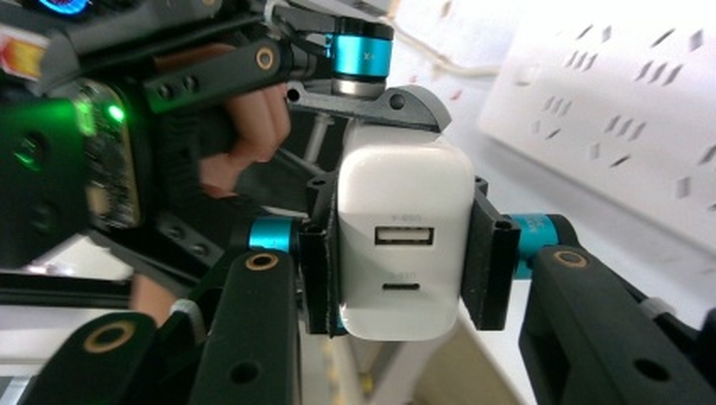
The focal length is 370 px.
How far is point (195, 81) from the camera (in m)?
0.110
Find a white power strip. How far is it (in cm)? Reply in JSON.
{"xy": [600, 105], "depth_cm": 17.9}
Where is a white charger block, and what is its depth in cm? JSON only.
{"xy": [406, 179], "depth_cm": 8.7}
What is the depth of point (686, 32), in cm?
15.1
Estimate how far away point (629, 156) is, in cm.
16.2
